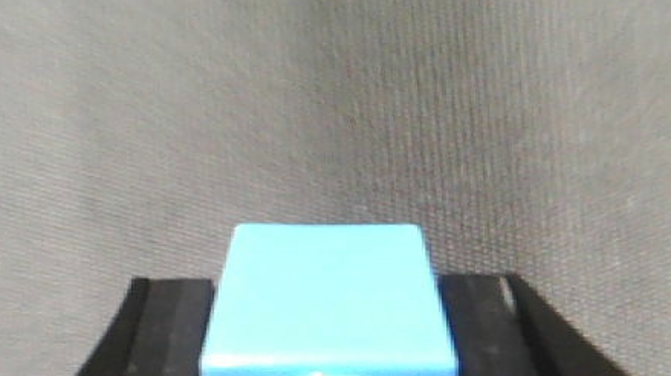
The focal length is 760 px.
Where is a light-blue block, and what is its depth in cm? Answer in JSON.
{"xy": [330, 366], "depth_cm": 8.1}
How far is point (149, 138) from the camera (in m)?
0.22
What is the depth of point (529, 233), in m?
0.22
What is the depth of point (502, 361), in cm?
8.9
